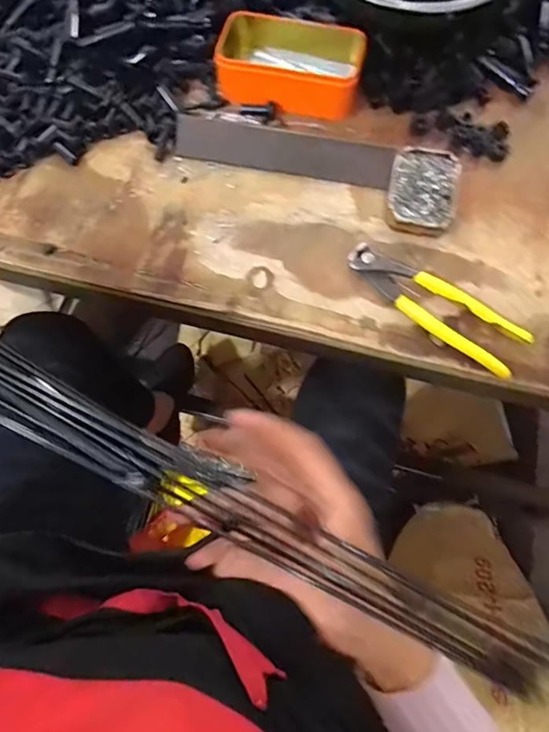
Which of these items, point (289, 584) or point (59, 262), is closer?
point (289, 584)

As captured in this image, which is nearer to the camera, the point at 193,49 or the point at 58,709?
the point at 58,709

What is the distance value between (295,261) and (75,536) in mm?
344

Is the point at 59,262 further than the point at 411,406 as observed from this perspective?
No

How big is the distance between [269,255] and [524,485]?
0.840 meters

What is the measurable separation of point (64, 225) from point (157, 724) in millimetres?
405

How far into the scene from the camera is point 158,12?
1.553 ft

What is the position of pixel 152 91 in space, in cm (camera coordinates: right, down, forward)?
(-12.8, -28.8, 47.4)

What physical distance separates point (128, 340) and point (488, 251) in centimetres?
91.3

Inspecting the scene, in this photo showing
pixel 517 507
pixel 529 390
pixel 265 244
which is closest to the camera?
pixel 529 390

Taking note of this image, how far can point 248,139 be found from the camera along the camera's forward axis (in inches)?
18.52

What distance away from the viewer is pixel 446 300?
0.413 m

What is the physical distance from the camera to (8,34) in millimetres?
507

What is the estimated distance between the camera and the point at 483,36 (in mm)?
487

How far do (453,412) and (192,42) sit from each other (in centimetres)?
91.2

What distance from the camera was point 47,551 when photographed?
0.454m

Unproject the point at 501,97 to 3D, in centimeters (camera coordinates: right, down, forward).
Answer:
(24.2, -28.7, 49.2)

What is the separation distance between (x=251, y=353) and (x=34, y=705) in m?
0.940

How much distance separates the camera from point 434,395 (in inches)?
43.45

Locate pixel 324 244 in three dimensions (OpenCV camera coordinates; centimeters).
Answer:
(4.7, -11.6, 43.8)

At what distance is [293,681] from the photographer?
453 mm

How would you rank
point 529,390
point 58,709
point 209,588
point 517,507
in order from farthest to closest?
point 517,507, point 209,588, point 529,390, point 58,709

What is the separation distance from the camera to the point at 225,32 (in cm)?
45.7
